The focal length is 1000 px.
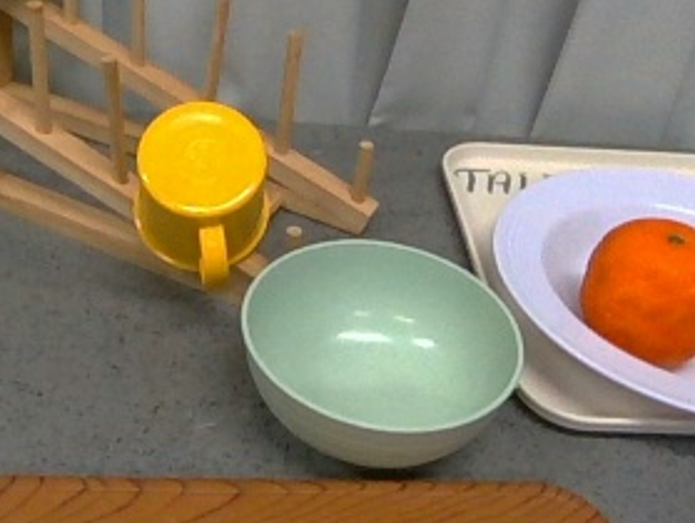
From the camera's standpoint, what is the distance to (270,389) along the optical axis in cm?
45.8

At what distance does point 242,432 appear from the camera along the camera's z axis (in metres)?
0.499

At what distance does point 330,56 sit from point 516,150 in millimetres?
156

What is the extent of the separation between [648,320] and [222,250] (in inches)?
8.91

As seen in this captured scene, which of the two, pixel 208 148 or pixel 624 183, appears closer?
pixel 208 148

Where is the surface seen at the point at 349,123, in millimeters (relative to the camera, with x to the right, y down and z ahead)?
(1, -107, 774)

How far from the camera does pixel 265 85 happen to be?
740mm

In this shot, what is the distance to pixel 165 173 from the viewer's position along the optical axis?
500 millimetres

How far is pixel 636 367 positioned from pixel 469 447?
10.3 cm

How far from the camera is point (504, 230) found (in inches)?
24.64

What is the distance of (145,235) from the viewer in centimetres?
54.9

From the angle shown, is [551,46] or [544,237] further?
[551,46]

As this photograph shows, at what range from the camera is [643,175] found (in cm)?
70.0

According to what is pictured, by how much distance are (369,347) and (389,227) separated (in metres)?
0.141

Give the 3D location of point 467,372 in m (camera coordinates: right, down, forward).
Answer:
(0.059, 0.056, 0.522)

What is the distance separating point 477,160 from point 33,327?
0.356 m

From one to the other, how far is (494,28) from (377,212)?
171 mm

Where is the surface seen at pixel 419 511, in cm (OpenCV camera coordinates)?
(3.1, 11.3, 46.4)

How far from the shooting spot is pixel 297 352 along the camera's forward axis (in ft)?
1.728

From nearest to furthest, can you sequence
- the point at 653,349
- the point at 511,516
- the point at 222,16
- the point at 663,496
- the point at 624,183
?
1. the point at 511,516
2. the point at 663,496
3. the point at 653,349
4. the point at 222,16
5. the point at 624,183

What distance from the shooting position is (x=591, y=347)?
1.796ft

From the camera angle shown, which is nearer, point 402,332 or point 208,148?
point 208,148

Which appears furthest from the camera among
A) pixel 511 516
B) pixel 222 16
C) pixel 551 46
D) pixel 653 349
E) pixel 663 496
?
pixel 551 46
